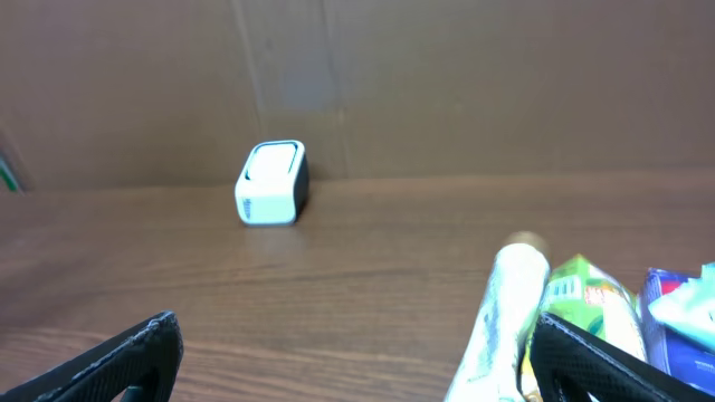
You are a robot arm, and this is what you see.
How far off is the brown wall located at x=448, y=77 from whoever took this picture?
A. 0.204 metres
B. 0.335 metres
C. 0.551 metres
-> C
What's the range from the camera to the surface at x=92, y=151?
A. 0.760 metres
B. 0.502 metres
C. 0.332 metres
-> A
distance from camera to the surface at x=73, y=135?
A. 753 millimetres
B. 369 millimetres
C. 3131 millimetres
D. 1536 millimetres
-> A
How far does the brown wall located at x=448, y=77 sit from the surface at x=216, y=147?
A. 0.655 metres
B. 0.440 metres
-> B
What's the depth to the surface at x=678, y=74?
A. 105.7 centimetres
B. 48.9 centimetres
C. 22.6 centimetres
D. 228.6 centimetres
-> B
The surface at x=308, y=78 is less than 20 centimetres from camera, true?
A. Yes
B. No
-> B
